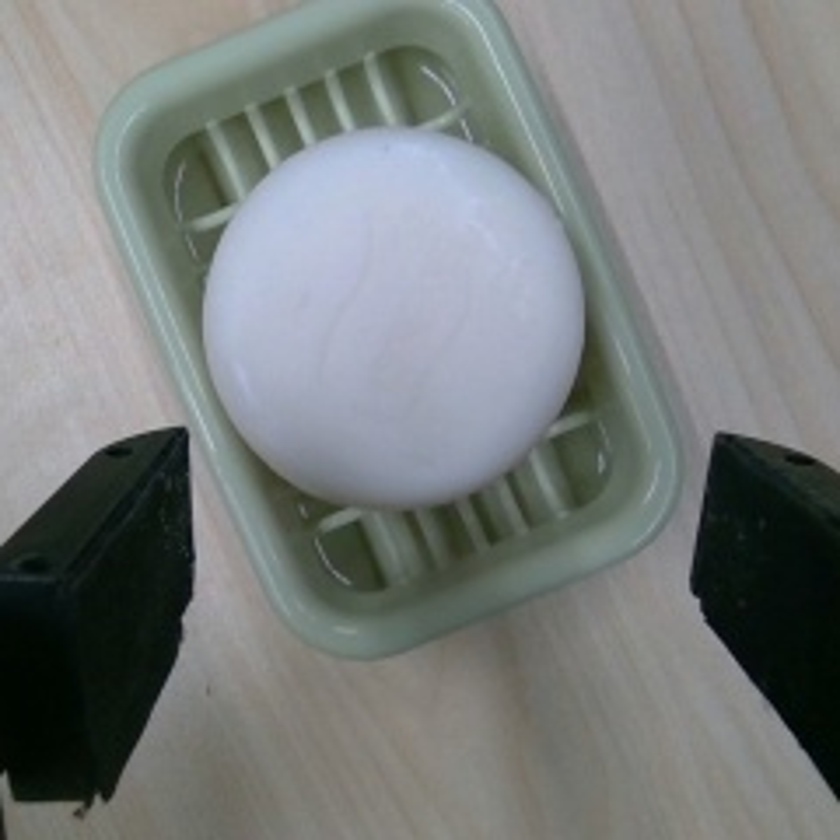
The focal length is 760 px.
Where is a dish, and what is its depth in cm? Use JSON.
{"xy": [635, 421], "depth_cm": 14.5}
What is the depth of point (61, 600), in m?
0.065
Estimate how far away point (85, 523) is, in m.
0.073
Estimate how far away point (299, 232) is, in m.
0.124
